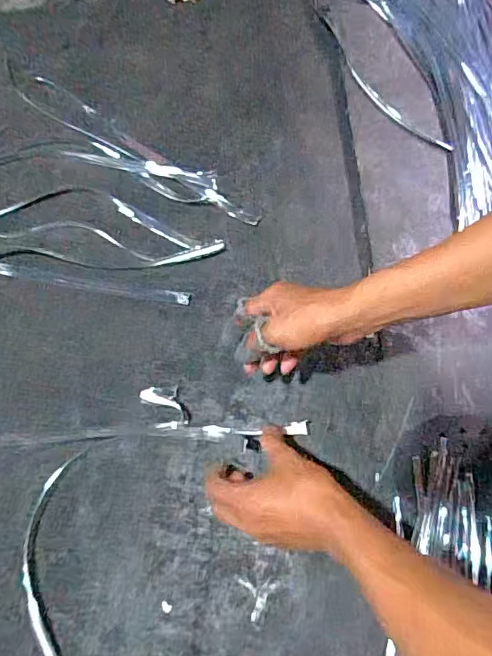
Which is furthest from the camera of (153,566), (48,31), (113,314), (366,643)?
(48,31)

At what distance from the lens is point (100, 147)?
73.9cm

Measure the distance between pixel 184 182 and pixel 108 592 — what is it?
1.645 feet

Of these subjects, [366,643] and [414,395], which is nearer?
[366,643]

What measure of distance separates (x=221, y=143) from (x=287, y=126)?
0.10 meters

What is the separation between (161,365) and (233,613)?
279 mm

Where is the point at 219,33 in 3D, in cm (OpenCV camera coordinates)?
(-4.3, -50.0, 80.5)

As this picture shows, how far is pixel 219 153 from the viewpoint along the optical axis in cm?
71.0

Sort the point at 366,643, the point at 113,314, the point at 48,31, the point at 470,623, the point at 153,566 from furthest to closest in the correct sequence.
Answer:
1. the point at 48,31
2. the point at 113,314
3. the point at 153,566
4. the point at 366,643
5. the point at 470,623

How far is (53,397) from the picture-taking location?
0.65 m

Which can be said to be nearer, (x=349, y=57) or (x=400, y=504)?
(x=400, y=504)

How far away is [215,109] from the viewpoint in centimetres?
73.7

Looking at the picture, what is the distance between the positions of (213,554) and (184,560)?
3.1 cm

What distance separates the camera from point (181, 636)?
53.0 centimetres

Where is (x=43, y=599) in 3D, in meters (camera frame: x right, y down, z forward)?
(-0.207, 0.278, 0.563)

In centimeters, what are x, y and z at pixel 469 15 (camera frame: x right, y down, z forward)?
(35.3, -49.5, 72.0)

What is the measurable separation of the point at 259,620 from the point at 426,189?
0.55 meters

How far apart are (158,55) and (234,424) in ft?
2.00

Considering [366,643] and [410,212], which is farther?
[410,212]

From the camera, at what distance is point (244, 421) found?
598 mm

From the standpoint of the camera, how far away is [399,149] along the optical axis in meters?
0.67

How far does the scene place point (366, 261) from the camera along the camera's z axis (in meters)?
0.64

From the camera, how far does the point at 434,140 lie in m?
0.67
